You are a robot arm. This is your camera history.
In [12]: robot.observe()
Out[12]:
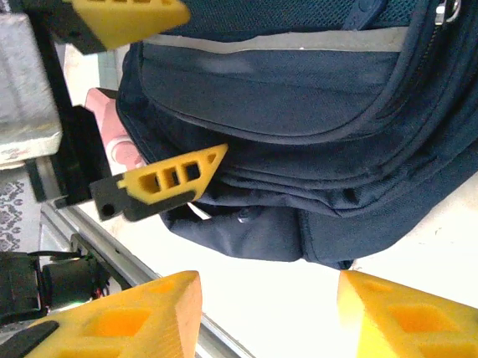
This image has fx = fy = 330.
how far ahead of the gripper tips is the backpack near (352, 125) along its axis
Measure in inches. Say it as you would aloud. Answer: Three inches
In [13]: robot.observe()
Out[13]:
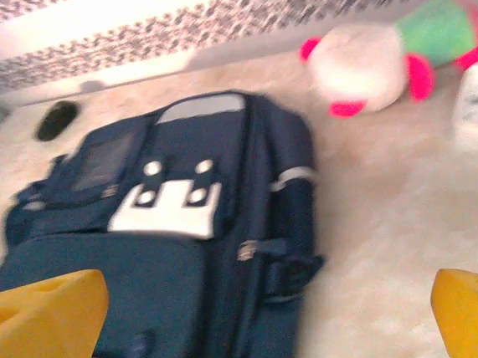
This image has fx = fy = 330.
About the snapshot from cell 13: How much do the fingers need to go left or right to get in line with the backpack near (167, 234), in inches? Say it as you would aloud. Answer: Left: four inches
